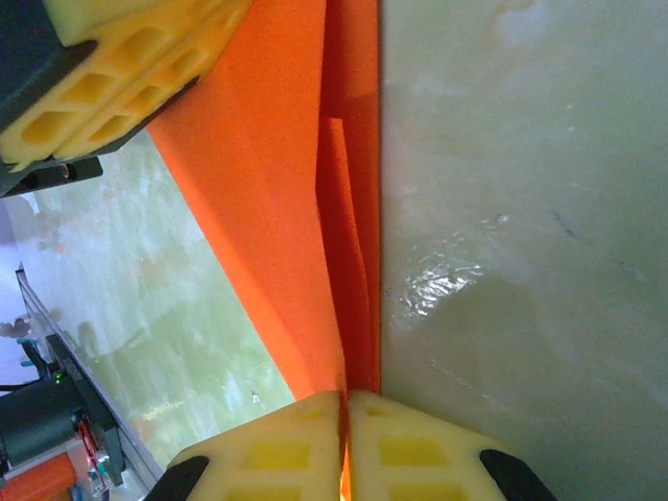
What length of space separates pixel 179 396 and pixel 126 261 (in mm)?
68

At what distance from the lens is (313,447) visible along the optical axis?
0.067m

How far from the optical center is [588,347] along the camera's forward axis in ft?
0.180

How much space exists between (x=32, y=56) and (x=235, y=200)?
0.174 ft

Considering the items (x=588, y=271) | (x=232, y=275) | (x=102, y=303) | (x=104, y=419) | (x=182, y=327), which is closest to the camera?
(x=588, y=271)

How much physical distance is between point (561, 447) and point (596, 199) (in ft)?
0.125

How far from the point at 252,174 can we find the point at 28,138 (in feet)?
0.141

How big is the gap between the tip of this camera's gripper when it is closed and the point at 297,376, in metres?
0.018

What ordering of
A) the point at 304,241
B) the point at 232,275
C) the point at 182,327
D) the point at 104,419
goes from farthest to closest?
the point at 104,419 > the point at 182,327 > the point at 232,275 > the point at 304,241

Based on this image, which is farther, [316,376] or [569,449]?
[316,376]

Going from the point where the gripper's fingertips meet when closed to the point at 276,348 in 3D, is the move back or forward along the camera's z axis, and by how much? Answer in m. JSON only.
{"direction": "forward", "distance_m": 0.018}

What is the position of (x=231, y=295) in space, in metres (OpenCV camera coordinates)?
(-0.033, 0.014, 0.125)

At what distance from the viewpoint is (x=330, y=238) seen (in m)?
0.084

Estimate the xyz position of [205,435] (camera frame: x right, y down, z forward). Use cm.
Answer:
(-5.7, 8.0, 17.6)

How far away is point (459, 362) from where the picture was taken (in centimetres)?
7.1

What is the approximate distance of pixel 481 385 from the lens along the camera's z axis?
0.069 metres

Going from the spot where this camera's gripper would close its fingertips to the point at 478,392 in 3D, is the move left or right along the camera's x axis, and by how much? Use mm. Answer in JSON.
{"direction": "right", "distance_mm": 23}

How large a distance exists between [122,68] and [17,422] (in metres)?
0.400

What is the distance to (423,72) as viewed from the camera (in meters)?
0.062

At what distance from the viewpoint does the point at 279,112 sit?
8.4 centimetres

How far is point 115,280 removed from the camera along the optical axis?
0.714ft

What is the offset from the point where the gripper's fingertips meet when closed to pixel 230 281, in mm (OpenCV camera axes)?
(-33, -28, 26)

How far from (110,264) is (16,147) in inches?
6.41

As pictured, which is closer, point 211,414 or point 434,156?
point 434,156

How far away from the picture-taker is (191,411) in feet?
0.592

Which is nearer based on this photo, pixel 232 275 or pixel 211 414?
pixel 232 275

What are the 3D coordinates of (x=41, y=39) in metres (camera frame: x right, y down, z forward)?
(-0.041, -0.029, 0.056)
